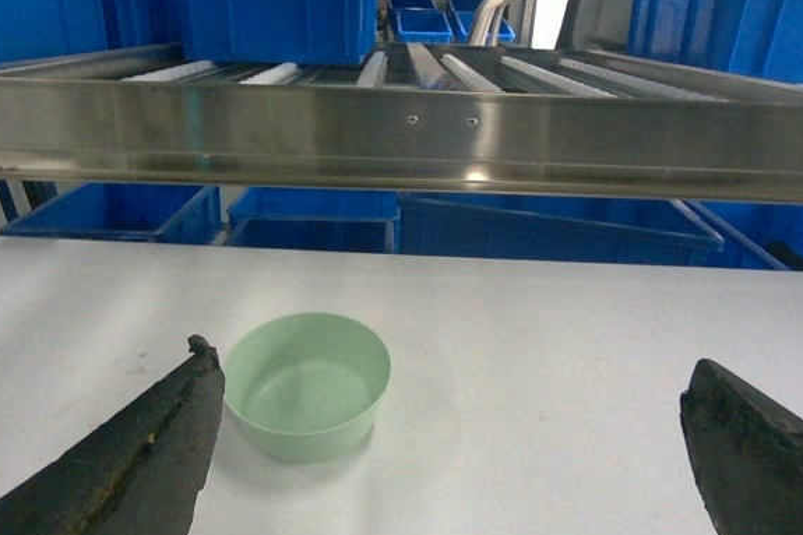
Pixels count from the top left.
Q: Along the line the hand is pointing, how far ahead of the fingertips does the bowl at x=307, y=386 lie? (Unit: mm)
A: 248
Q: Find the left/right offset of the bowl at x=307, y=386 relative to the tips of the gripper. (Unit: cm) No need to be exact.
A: 9 to the left
